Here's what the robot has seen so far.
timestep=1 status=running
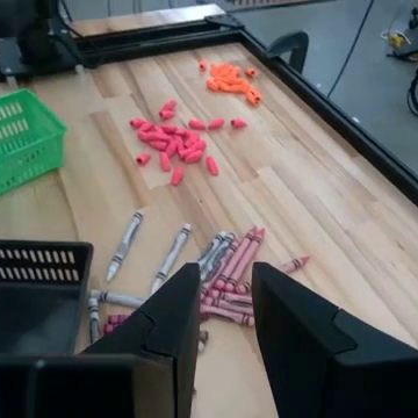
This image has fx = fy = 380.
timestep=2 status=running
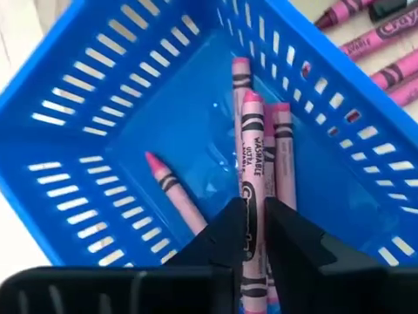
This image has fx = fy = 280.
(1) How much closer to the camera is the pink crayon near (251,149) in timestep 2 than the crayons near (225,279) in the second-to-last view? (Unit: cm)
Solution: 27.1 cm.
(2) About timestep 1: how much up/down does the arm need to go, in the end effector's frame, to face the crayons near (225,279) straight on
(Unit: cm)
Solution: Down 13.8 cm.
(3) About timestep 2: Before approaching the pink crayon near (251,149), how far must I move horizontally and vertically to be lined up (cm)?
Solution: Left 0.3 cm, then up 2.3 cm.
